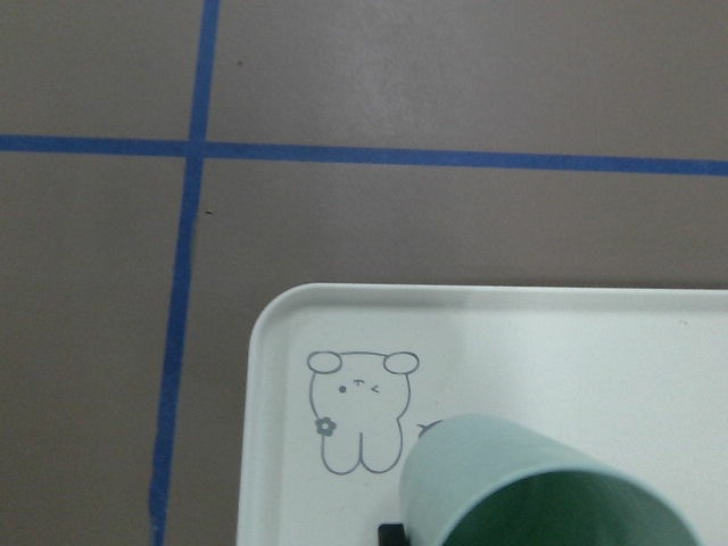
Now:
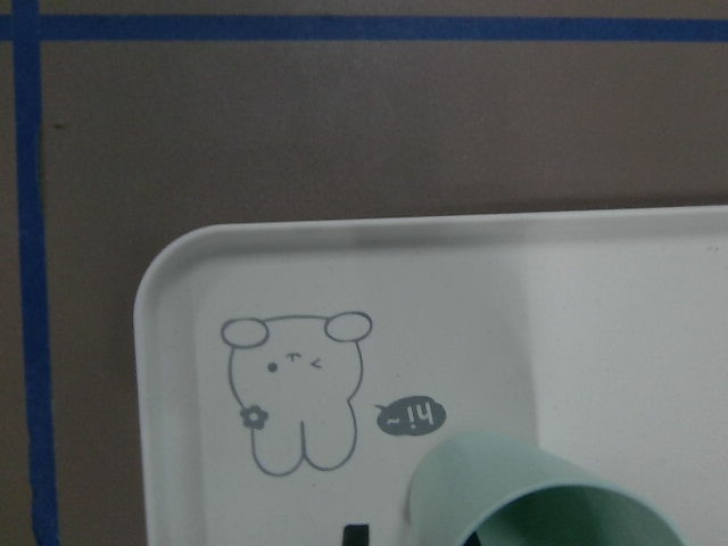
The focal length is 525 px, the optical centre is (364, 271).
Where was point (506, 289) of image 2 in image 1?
[518, 343]
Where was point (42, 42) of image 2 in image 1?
[205, 159]
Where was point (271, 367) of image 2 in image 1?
[341, 389]
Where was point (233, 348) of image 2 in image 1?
[315, 373]
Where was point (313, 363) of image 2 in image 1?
[373, 388]
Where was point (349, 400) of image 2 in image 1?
[398, 419]
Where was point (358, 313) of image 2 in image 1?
[409, 353]
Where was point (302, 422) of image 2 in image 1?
[361, 433]
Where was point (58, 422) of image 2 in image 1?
[184, 420]
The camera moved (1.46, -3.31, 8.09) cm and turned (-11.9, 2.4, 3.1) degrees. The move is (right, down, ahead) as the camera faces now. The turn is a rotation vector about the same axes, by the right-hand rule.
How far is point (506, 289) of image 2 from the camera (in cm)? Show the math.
In image 1: (518, 343)
Lens distortion: small
Without the rotation = (518, 343) rotated by (11.9, -2.4, -3.1) degrees = (494, 226)
Parallax in y = 226 - 289 = -63 px
Pixels from centre = 226 - 271 = -45 px
Depth = (focal length * move down - pixels from centre * move ahead) / parallax = (525 * (-3.31) - (-45) * 8.09) / (-63) = (-1737.75 - (-364.05)) / (-63) = -1373.7 / (-63) = 21.8 cm
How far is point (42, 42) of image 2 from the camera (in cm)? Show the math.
In image 1: (205, 159)
Lens distortion: small
Without the rotation = (205, 159) rotated by (11.9, -2.4, -3.1) degrees = (159, 46)
Parallax in x = 159 - 42 = 117 px
Pixels from centre = 159 - 364 = -205 px
Depth = (focal length * move right - pixels from centre * move ahead) / parallax = (525 * 1.46 - (-205) * 8.09) / 117 = (766.5 - (-1658.45)) / 117 = 2424.95 / 117 = 20.7 cm
